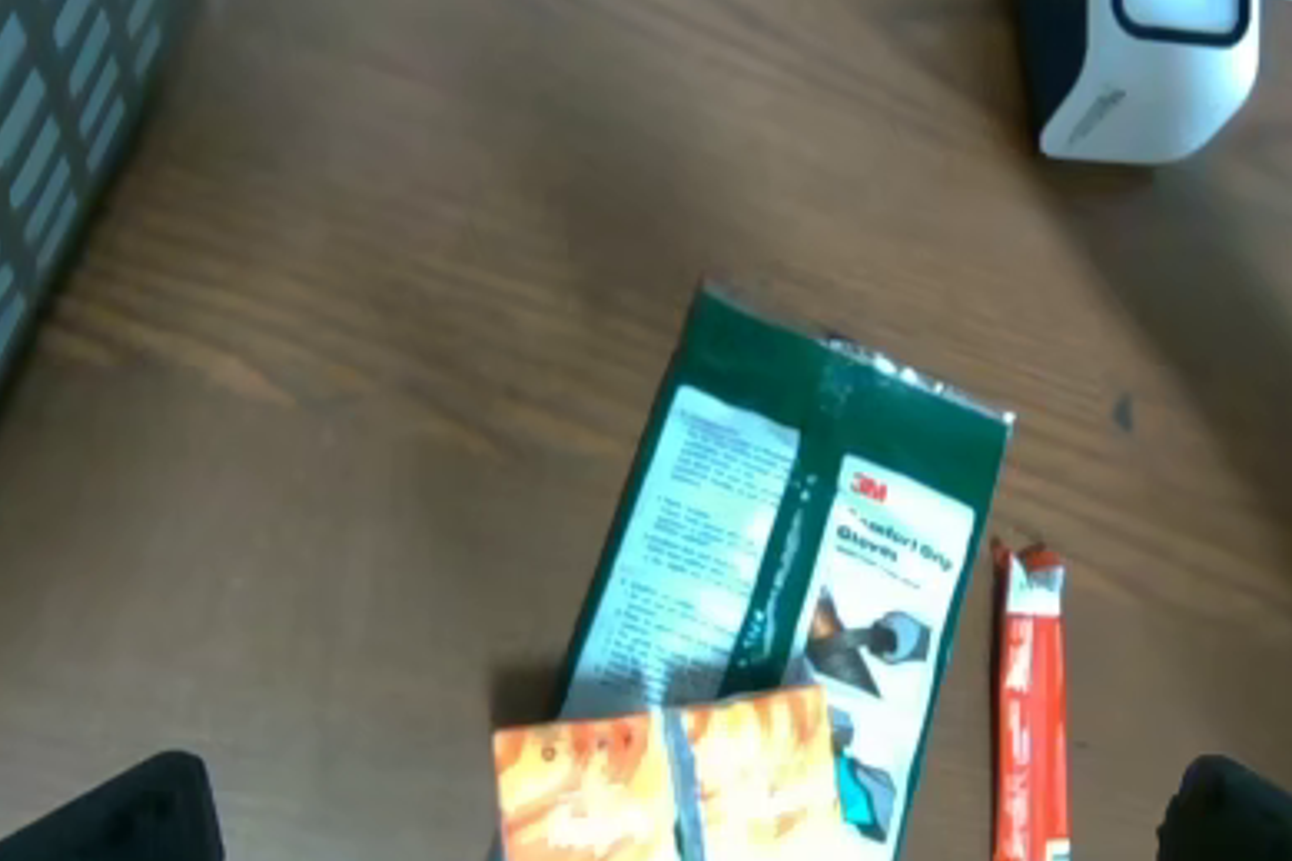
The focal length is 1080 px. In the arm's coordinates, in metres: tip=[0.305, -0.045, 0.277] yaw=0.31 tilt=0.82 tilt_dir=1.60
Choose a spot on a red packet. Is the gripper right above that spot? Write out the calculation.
Red packet: at (1031, 832)
Spot straight below the gripper: (431, 797)
Error right in the image: about 0.217 m
Error up in the image: about -0.011 m
Image right, in the arm's axes = (cos(yaw), sin(yaw)) = (cos(0.31), sin(0.31)) = (0.952, 0.305)
Image up, in the arm's axes = (-sin(yaw), cos(yaw)) = (-0.305, 0.952)
Move = error right * image right + error up * image up = 0.217 * (0.952, 0.305) + (-0.011) * (-0.305, 0.952) = (0.210, 0.056) m
Goal = tip + move = (0.305, -0.045) + (0.210, 0.056) = (0.515, 0.011) m
Length of the move = sqrt(0.210^2 + 0.056^2) = 0.217 m
Lined up (within 0.02 m)? 0.217 >= 0.02, so no
